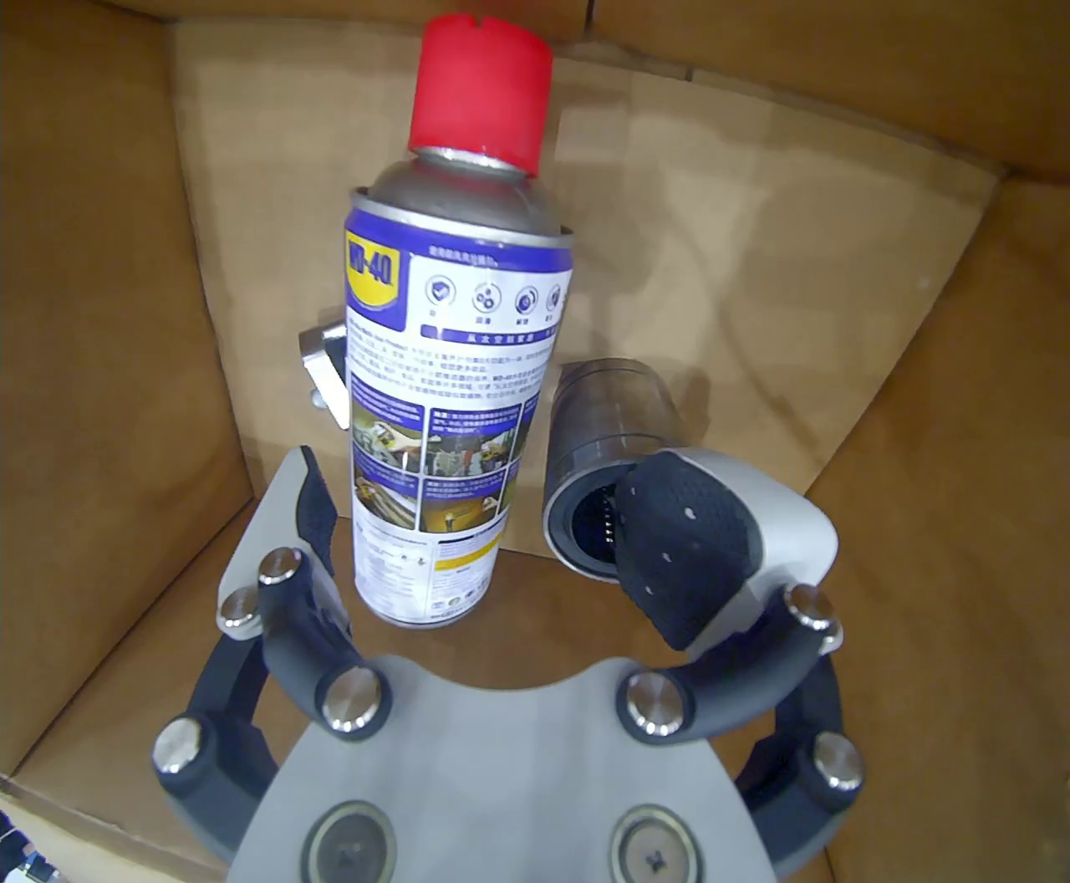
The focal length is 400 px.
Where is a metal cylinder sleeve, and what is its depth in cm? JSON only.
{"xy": [598, 444], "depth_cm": 11.7}
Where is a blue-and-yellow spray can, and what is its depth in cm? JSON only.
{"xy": [451, 402], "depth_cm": 10.7}
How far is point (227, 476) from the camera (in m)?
0.206
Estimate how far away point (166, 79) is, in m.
0.118
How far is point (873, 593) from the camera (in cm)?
14.1
